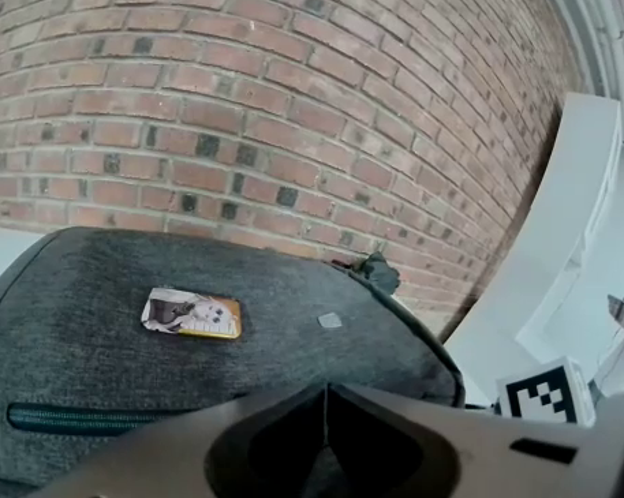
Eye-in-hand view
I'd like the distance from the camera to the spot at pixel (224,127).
about 35.9 cm
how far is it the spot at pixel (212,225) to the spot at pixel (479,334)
about 111.1 cm
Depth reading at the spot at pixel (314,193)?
about 46.1 cm
